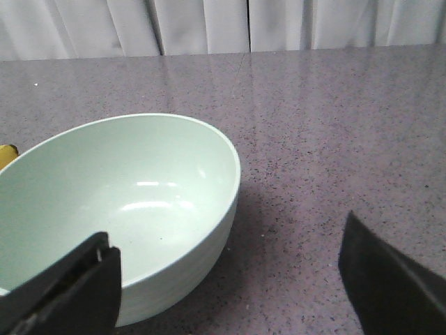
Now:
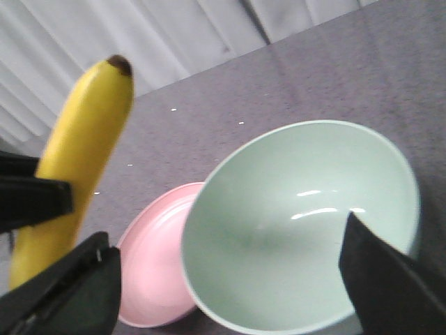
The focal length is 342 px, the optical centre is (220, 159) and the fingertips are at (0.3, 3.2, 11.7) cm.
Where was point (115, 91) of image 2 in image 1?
out of view
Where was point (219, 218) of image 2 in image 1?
[37, 189]
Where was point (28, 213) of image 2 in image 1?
out of view
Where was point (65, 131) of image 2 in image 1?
out of view
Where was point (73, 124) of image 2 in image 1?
out of view
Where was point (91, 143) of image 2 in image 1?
out of view
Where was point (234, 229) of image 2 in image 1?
[52, 204]
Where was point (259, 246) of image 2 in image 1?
[76, 226]
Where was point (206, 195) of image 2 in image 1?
[30, 160]
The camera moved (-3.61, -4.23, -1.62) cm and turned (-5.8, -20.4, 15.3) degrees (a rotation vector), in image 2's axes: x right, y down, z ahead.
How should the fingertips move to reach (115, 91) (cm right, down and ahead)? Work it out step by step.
In image 1: out of view, so can't triangulate
Estimated depth ≈ 17.2 cm
Right of the camera = (x − centre x) × depth ÷ focal length = (115 − 220) × 17.2 ÷ 342 = -5.3 cm
Down from the camera = (y − centre y) × depth ÷ focal length = (91 − 159) × 17.2 ÷ 342 = -3.4 cm
Offset = (right, down, depth) − fingertips = (-5.3, -3.4, 17.2) − (0.3, 3.2, 11.7) = (-5.6, -6.6, 5.5) cm
Between the fingers? no
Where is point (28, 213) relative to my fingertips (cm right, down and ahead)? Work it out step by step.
In image 1: out of view, so can't triangulate
Estimated depth ≈ 16.9 cm
Right of the camera = (x − centre x) × depth ÷ focal length = (28 − 220) × 16.9 ÷ 342 = -9.5 cm
Down from the camera = (y − centre y) × depth ÷ focal length = (213 − 159) × 16.9 ÷ 342 = 2.7 cm
Offset = (right, down, depth) − fingertips = (-9.5, 2.7, 16.9) − (0.3, 3.2, 11.7) = (-9.8, -0.5, 5.2) cm
Between the fingers? no
